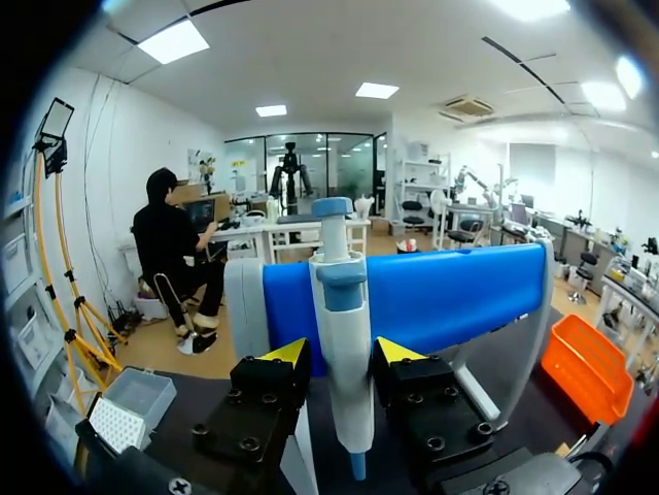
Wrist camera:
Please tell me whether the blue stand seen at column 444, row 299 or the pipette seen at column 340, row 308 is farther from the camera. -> the blue stand
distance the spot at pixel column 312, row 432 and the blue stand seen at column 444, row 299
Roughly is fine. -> about 0.3 meters
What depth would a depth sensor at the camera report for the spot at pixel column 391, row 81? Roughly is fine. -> about 2.4 meters
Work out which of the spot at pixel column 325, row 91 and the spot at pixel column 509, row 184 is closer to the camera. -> the spot at pixel column 509, row 184
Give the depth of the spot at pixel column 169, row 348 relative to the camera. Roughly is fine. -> about 1.2 meters
